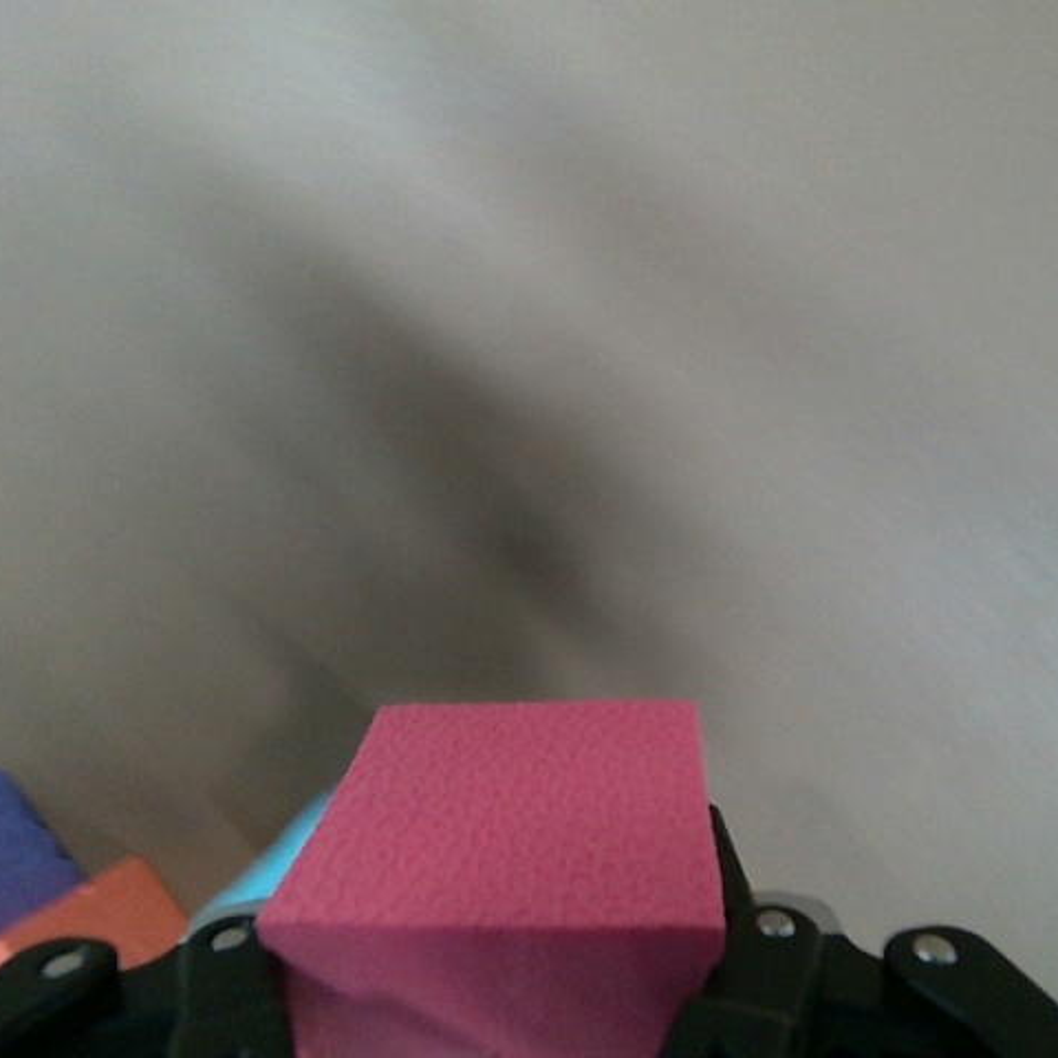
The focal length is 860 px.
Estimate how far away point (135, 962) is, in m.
0.275
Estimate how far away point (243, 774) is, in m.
0.296
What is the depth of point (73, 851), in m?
0.310
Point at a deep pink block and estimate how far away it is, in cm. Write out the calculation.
Pixel: (503, 891)
Edge pixels: (287, 879), (717, 879)
Apparent size = 717 - 287 = 430 px
Real size ~ 5.7 cm
Distance from the camera = focal length * real size / apparent size = 860 * 5.7 / 430 = 11.4 cm
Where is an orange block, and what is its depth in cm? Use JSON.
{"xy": [126, 909], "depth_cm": 28.7}
